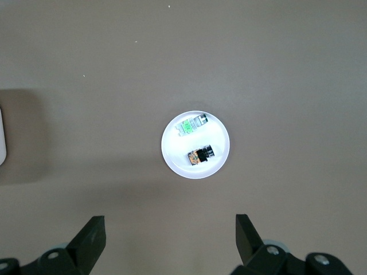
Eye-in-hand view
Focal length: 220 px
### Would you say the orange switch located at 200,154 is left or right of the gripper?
Right

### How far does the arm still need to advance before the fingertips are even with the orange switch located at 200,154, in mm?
Approximately 426 mm

